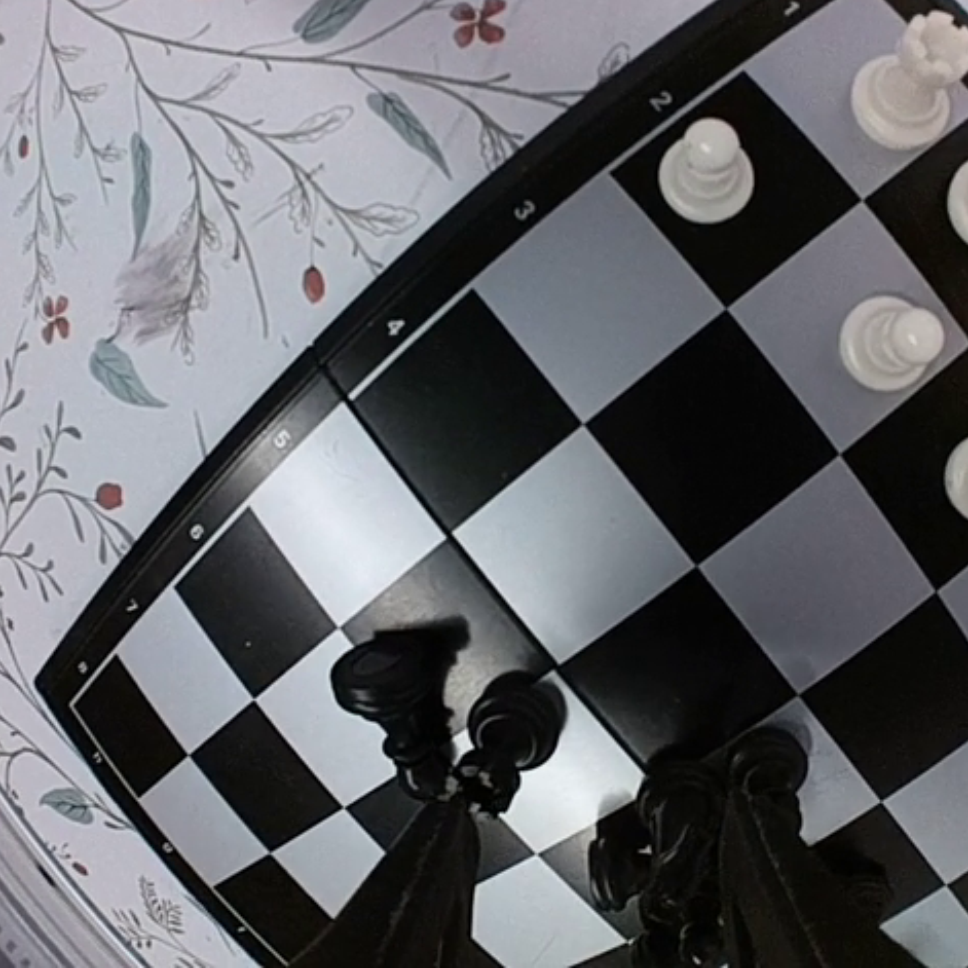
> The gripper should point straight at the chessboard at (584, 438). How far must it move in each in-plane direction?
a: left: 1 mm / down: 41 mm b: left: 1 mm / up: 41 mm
b: left: 1 mm / up: 41 mm
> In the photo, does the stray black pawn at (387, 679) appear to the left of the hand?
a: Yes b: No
a: Yes
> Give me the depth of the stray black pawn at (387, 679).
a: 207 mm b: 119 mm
b: 119 mm
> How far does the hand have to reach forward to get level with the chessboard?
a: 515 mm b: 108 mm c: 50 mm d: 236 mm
c: 50 mm
